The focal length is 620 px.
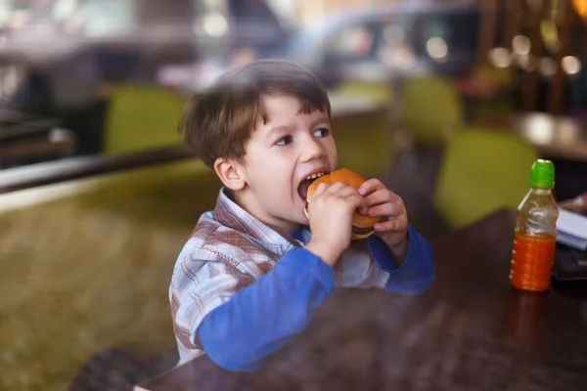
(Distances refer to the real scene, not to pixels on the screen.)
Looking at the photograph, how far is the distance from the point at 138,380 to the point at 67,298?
79cm

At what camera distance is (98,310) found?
1637 millimetres

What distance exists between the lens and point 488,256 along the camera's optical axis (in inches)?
45.9

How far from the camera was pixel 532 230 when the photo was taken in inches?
39.6

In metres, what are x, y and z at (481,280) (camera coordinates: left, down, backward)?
(-0.32, 0.14, -1.07)

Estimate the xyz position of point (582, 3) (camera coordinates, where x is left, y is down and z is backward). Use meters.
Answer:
(-2.31, -1.54, -4.98)

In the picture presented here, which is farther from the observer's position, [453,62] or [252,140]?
[453,62]

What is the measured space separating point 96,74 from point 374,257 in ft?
7.15

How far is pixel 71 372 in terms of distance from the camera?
1.26m

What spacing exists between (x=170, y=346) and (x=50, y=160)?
164cm

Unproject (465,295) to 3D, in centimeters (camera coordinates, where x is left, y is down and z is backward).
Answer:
(-28, 16, -101)

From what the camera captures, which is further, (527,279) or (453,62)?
(453,62)

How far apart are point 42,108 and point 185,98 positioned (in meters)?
2.21

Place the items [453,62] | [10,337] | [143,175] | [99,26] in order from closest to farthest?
[10,337] < [143,175] < [99,26] < [453,62]

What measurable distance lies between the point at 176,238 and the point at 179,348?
0.97 feet

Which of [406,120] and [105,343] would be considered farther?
[406,120]

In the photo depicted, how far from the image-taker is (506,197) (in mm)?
1764

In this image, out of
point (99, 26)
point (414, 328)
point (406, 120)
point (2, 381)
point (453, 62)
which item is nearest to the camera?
point (414, 328)

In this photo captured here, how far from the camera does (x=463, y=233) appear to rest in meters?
1.25

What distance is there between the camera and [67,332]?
1544 millimetres

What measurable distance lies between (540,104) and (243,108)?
5361mm

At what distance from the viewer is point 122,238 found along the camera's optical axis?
1.79m

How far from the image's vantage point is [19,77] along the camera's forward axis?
2496 mm
